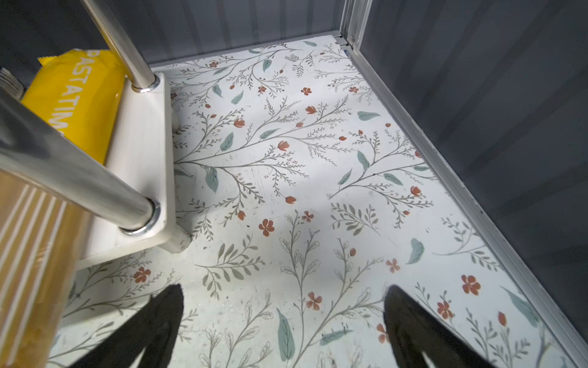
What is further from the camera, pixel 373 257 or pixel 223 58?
pixel 223 58

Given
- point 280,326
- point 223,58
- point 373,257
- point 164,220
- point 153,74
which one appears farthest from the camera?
point 223,58

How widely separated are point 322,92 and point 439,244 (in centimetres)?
24.3

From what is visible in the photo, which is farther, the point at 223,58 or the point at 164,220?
the point at 223,58

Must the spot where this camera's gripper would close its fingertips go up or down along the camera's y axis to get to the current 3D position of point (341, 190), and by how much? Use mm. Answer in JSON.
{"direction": "up", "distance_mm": 38}

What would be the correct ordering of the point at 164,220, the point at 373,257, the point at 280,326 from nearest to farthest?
the point at 164,220 → the point at 280,326 → the point at 373,257

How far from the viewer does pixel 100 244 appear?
150 mm

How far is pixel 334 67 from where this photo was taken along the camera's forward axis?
354 mm

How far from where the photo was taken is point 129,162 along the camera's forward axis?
0.183 metres

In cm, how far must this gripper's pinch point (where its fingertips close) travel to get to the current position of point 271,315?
10.7

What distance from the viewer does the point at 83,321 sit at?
18.1 cm

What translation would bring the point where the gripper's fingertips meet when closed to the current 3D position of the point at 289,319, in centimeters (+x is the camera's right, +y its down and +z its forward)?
(0.6, 6.4, 8.5)

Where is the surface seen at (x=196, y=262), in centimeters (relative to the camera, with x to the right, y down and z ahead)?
(-8.6, 7.7, 20.4)

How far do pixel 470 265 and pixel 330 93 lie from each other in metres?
0.261

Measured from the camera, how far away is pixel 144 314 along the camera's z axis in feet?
0.242

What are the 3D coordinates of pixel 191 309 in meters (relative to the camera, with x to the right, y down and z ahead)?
(-0.082, 0.110, 0.185)

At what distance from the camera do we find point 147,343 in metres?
0.071

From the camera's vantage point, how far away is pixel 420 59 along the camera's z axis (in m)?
0.311

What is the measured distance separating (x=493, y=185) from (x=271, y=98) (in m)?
0.302

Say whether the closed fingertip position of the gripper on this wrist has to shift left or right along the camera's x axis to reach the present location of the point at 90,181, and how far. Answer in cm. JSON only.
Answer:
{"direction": "left", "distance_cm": 10.2}

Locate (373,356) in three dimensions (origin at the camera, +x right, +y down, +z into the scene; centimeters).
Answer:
(7.3, 13.4, 16.6)

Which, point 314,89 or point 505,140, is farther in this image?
point 314,89

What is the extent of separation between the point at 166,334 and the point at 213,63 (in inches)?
15.25

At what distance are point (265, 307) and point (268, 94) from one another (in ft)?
0.890

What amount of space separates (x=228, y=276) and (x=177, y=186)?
119mm

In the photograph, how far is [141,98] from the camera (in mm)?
225

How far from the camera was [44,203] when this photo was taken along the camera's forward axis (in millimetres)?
139
